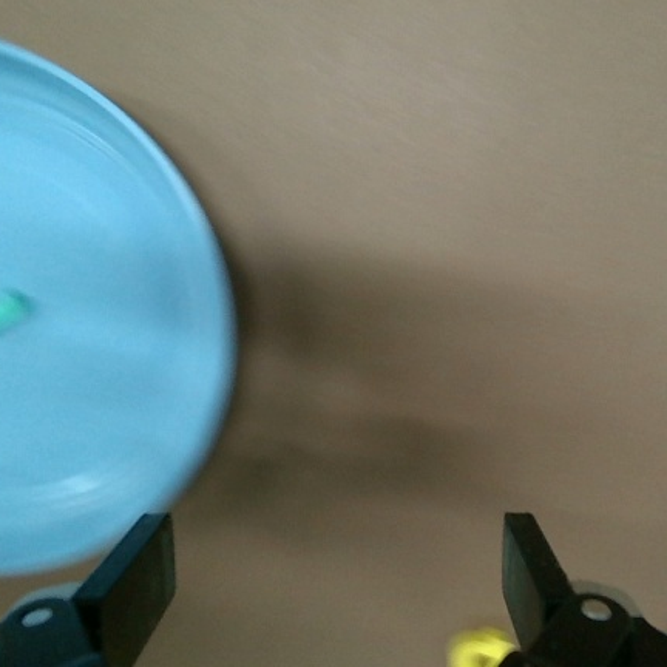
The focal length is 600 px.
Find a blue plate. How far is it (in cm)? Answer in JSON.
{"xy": [57, 312], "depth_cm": 23.3}
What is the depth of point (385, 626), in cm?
27.1
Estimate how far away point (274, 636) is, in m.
0.27
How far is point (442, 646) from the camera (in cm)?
27.4
